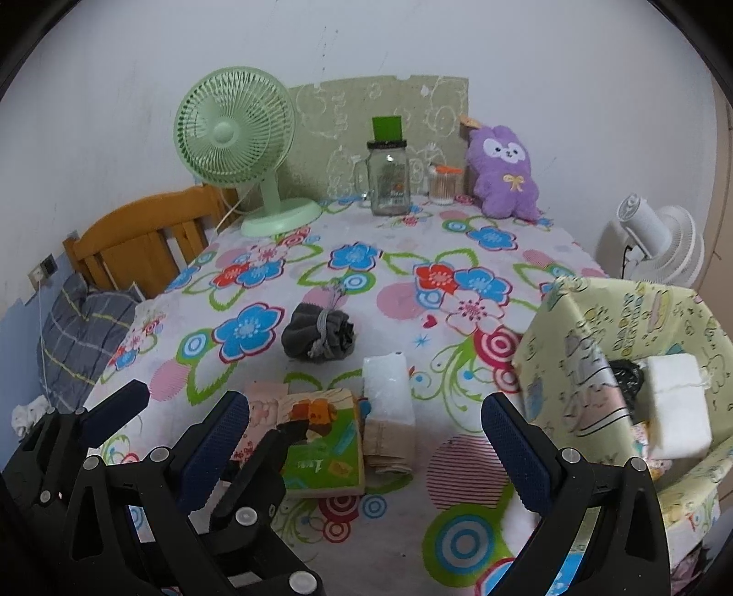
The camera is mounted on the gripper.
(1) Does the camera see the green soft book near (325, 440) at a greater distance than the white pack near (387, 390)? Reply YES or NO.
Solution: NO.
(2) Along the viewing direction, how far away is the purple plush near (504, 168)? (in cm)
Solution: It's 42.9 centimeters away.
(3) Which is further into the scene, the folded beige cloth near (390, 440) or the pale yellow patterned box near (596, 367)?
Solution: The folded beige cloth is further away.
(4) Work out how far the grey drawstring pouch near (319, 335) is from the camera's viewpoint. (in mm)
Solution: Maybe 227 millimeters.
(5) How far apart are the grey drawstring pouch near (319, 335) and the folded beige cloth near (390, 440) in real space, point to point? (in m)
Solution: approx 0.101 meters
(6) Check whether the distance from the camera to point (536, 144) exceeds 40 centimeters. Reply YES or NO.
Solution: YES.
